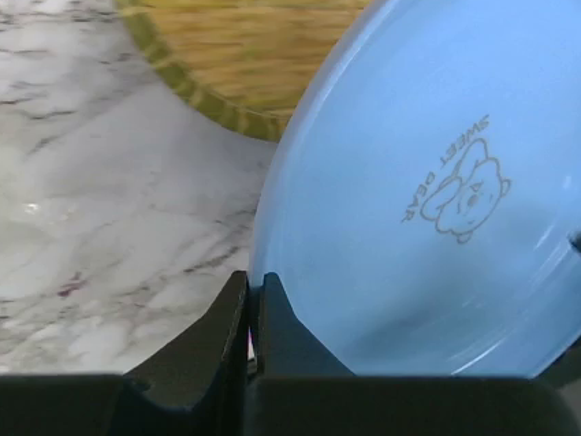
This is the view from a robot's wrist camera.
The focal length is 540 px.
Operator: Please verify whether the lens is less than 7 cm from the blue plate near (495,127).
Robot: No.
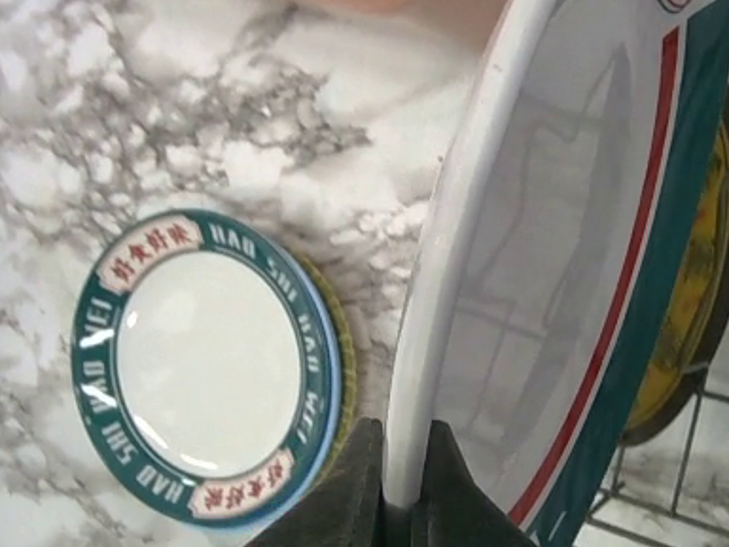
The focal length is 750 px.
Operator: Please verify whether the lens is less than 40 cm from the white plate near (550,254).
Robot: Yes.
